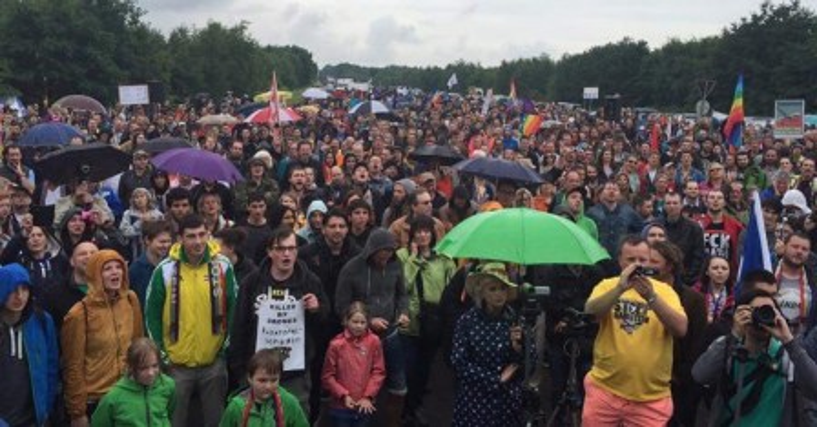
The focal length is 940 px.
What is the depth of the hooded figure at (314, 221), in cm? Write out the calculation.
Edges: (322, 200), (304, 240)
Real span ≈ 38.1 cm
Span in pixels = √((322 − 304)² + (240 − 200)²) = 44 px
Depth = focal length × real span / span in pixels = 940 × 38.1 / 44 = 814.0 cm
